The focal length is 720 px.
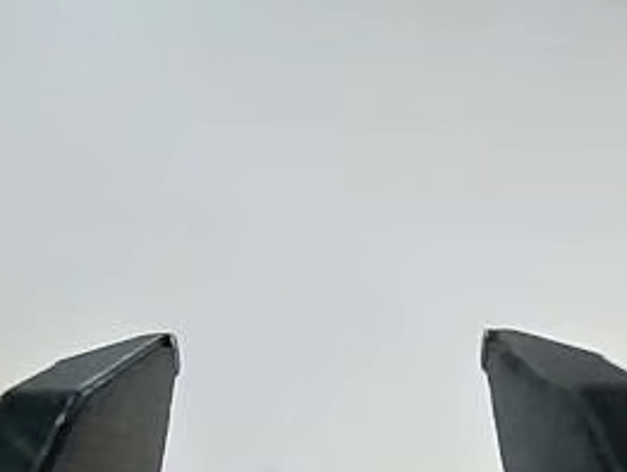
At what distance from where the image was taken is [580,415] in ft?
0.226

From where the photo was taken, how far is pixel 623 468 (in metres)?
0.062

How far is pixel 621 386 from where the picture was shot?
7.2cm

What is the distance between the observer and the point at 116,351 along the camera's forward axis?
0.093 m

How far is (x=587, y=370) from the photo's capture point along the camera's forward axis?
0.077 m

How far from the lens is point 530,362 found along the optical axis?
8.2cm

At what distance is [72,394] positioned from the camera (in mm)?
73
